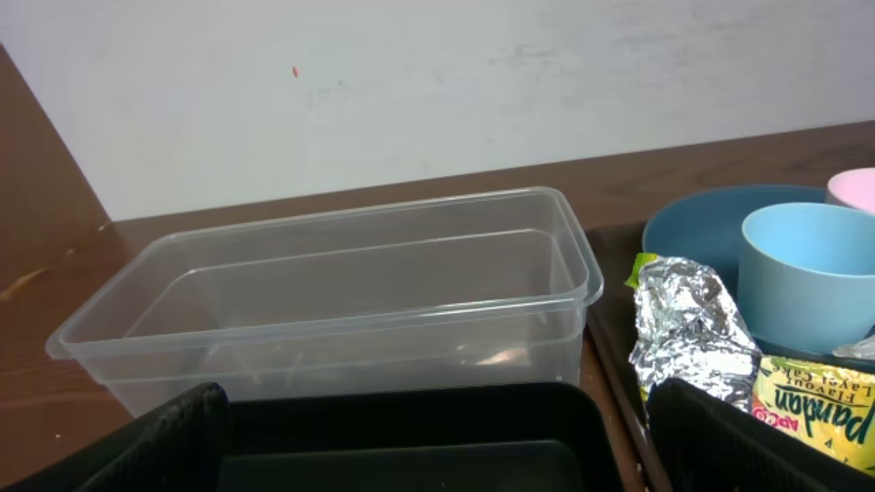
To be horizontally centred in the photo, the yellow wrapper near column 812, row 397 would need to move left.
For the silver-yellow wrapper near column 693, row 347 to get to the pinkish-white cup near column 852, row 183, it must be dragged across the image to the right.
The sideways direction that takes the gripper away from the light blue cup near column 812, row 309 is left.
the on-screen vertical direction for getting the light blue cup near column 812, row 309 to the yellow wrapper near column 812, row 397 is down
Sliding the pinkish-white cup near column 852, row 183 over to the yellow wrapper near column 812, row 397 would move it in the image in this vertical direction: down.
